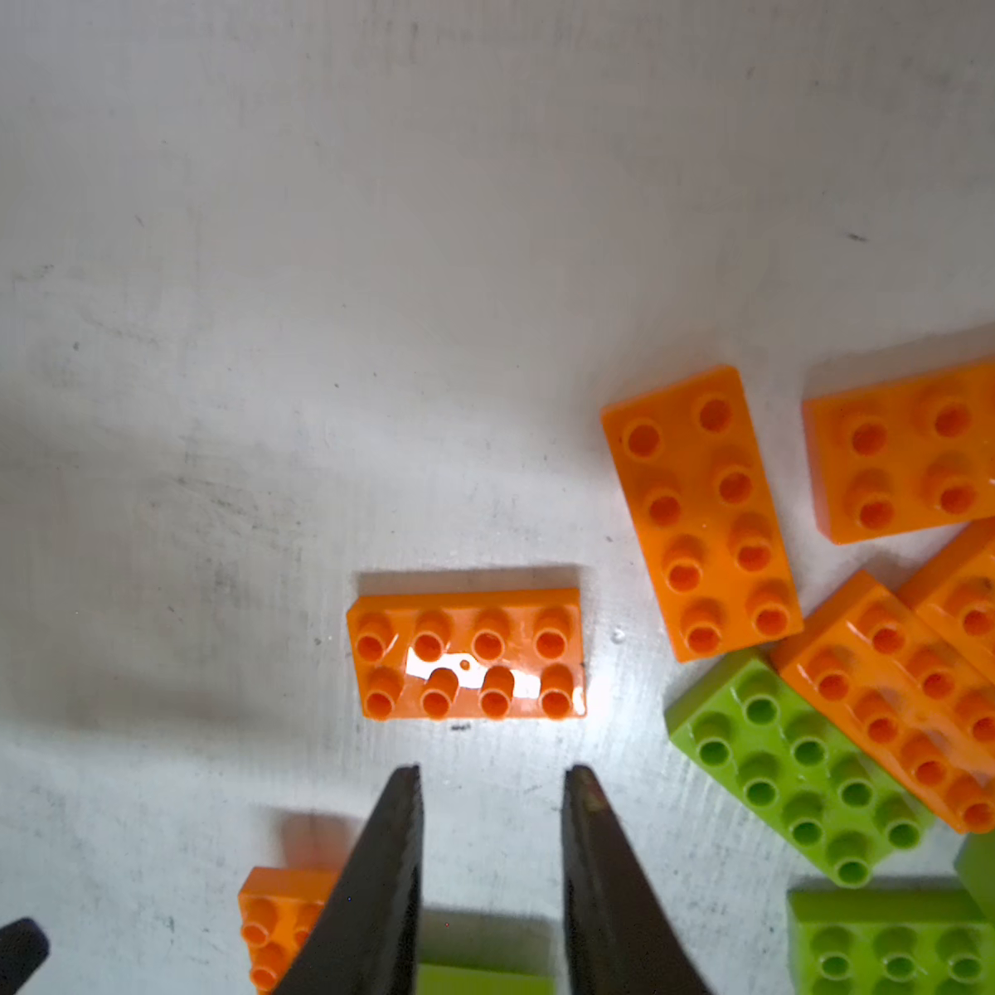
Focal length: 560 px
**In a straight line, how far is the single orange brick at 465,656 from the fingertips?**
The fingertips are 56 mm from the single orange brick at 465,656.

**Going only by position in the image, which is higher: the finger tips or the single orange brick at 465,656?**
In the image, the single orange brick at 465,656 appears higher than the finger tips.

